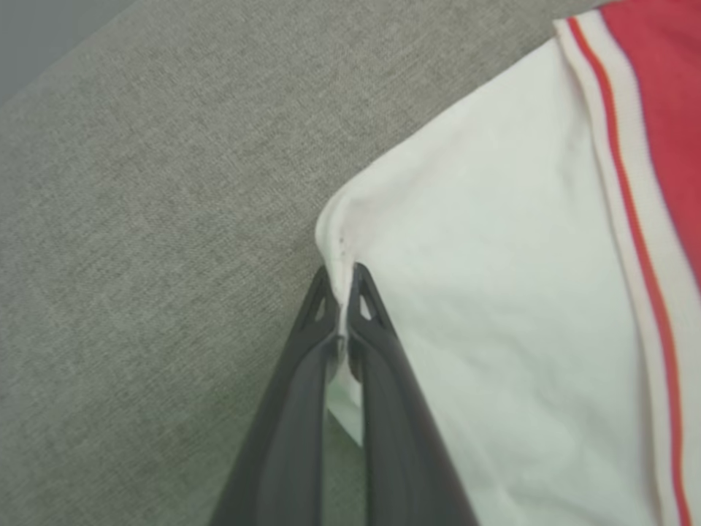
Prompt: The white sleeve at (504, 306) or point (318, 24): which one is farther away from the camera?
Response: point (318, 24)

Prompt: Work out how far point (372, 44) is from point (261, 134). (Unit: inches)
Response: 2.1in

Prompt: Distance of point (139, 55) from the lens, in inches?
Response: 5.1in

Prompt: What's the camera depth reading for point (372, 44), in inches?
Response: 5.0in

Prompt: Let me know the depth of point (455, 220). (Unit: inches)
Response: 4.5in

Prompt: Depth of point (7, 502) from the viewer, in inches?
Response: 4.1in

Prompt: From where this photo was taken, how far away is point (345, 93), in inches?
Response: 4.8in

